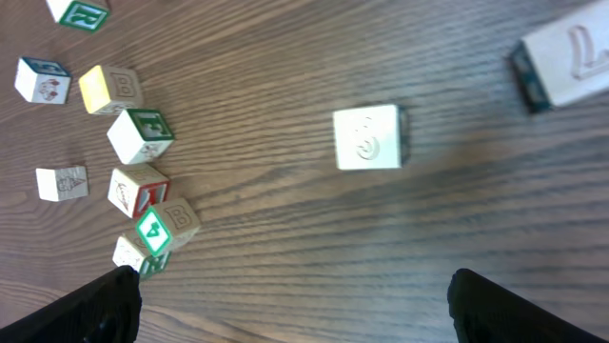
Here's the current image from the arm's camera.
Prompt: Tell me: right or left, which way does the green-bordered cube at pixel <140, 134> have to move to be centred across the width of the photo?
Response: right

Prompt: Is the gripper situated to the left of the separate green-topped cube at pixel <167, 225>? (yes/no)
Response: No

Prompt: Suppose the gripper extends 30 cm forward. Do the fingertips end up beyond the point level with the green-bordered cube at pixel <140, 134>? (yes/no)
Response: Yes

